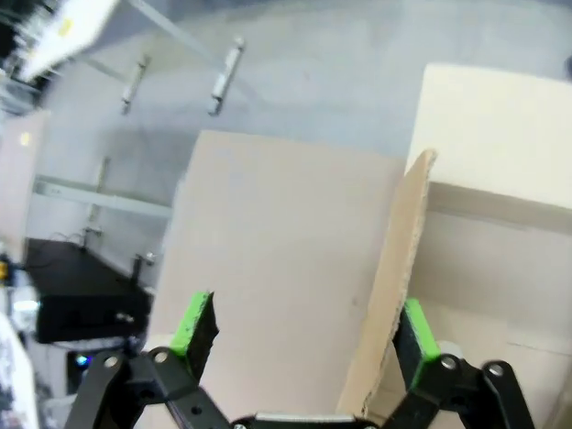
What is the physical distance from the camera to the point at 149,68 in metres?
2.056

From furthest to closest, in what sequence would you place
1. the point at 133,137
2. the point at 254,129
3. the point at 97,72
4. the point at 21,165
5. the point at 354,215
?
the point at 97,72, the point at 133,137, the point at 254,129, the point at 21,165, the point at 354,215

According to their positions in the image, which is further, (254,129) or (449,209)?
(254,129)

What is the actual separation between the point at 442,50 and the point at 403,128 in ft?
1.250

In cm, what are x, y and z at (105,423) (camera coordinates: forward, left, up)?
(6.7, 4.9, -5.6)

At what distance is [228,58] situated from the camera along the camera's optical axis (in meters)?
1.646

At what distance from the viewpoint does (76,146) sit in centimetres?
242.3

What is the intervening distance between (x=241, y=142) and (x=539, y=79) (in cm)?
38.2

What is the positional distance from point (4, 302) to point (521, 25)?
2.435 m

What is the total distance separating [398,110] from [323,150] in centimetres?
91.7

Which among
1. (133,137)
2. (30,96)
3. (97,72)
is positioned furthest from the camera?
(30,96)

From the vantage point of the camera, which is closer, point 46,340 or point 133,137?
point 46,340

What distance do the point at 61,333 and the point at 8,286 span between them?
327mm

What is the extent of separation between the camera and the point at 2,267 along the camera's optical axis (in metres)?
1.178

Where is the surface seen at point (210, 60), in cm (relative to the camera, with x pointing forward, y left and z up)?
(154.7, 38.6, 79.0)

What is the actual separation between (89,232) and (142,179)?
0.702 metres

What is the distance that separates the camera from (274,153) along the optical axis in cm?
43.8

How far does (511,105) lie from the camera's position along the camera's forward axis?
0.702ft

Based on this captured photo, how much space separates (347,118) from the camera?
50.24 inches

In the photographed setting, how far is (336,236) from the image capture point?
380 mm

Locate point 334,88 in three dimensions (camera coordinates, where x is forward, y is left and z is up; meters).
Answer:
(1.326, -0.202, 0.532)

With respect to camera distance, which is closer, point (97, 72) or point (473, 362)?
point (473, 362)

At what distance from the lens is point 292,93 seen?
4.678ft
